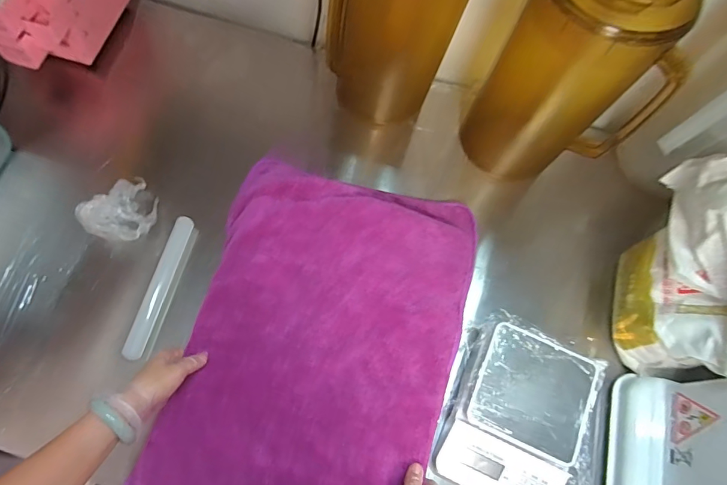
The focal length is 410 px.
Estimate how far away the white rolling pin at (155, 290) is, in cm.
60.0
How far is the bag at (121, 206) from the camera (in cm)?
61.9
